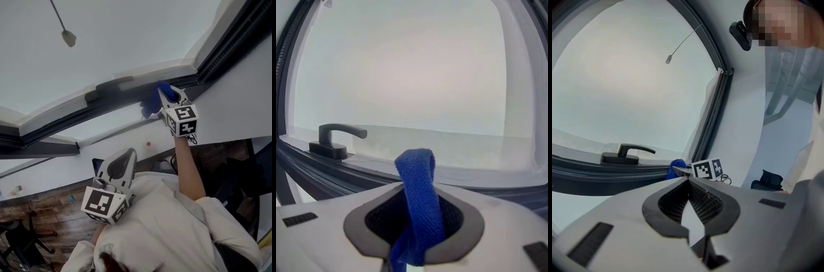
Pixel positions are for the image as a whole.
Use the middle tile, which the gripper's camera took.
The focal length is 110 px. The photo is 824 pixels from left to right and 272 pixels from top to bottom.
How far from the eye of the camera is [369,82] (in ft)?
0.581

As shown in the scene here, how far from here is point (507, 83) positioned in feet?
0.368

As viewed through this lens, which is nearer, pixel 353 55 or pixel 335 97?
pixel 353 55

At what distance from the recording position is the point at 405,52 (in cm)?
15.2

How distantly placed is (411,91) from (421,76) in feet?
0.093

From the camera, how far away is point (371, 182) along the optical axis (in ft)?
0.418

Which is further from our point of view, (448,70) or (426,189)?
(448,70)

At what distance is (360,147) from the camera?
0.201 meters

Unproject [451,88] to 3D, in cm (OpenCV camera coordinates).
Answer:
(5.5, -6.7, 14.0)

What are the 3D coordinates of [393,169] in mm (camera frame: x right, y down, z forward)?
(-27, 49, 155)

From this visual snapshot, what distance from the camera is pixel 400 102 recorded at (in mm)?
165

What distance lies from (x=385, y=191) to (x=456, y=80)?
160 millimetres

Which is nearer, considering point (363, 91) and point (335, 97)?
point (363, 91)

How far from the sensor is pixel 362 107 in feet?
0.615

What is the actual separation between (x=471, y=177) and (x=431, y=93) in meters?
0.129

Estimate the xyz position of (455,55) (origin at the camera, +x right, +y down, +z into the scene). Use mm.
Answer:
(64, -119, 131)

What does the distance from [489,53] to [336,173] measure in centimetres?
29.6

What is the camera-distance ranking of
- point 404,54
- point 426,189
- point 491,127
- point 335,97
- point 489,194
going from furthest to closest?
point 335,97 > point 404,54 > point 491,127 > point 489,194 > point 426,189

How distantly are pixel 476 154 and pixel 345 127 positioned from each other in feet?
0.684

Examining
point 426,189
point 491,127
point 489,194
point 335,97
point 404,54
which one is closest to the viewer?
point 426,189

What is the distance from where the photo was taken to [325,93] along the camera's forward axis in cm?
21.9

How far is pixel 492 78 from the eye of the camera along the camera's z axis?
4.72 inches

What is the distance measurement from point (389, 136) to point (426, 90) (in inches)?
3.73
